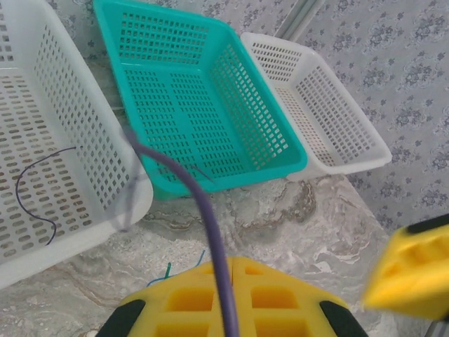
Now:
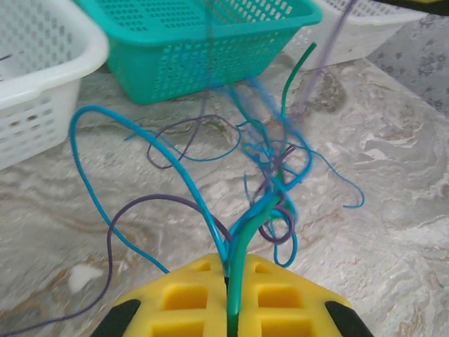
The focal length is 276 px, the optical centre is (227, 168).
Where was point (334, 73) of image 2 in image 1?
[312, 184]
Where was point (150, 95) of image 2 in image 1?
[167, 197]
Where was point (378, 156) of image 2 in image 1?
[324, 269]
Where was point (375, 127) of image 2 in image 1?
[330, 241]
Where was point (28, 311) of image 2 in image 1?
out of view
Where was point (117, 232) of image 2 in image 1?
hidden
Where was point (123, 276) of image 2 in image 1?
out of view
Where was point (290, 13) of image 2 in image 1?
[286, 149]
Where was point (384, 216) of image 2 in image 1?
hidden
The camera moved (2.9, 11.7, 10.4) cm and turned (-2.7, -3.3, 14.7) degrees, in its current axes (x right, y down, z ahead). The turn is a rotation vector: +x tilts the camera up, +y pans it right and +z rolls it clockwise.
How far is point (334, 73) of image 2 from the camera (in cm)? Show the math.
In image 1: (312, 184)
Lens distortion: small
Corrected for the turn = (312, 184) rotated by (2.7, 3.3, -14.7) degrees = (329, 147)
Parallax in y = 147 - 73 = 74 px
Pixels from centre = 147 - 168 = -21 px
Depth = (focal length · move down - pixels from centre · move ahead) / parallax = (276 · 11.7 - (-21) · 10.4) / 74 = (3229.2 - (-218.4)) / 74 = 3447.6 / 74 = 46.6 cm
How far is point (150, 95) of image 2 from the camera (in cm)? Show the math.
In image 1: (167, 197)
Lens distortion: small
Corrected for the turn = (167, 197) rotated by (2.7, 3.3, -14.7) degrees = (191, 196)
Parallax in y = 196 - 95 = 101 px
Pixels from centre = 196 - 168 = 28 px
Depth = (focal length · move down - pixels from centre · move ahead) / parallax = (276 · 11.7 - 28 · 10.4) / 101 = (3229.2 - 291.2) / 101 = 2938 / 101 = 29.1 cm
